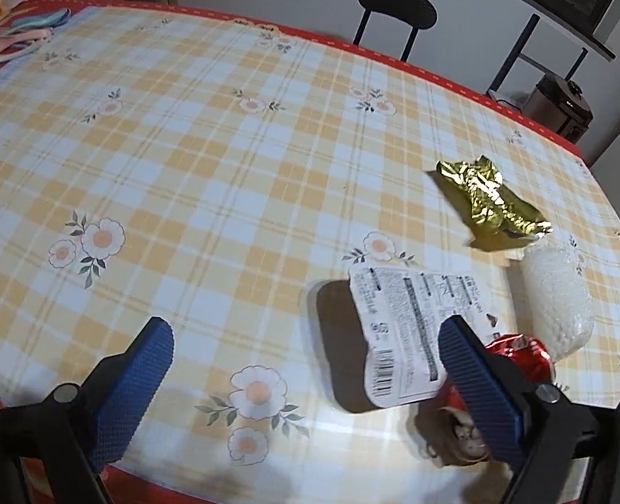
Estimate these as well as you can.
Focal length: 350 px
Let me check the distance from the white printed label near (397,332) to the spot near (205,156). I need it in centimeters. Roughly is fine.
24 cm
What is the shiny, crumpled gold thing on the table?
It is a crumpled piece of gold foil or a foil wrapper.
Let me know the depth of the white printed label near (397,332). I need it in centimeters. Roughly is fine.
23 cm
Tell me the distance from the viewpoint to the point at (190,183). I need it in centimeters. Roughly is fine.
30 cm
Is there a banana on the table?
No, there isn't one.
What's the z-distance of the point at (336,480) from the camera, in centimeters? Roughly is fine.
20 cm
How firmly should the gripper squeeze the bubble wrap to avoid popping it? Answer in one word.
Gently
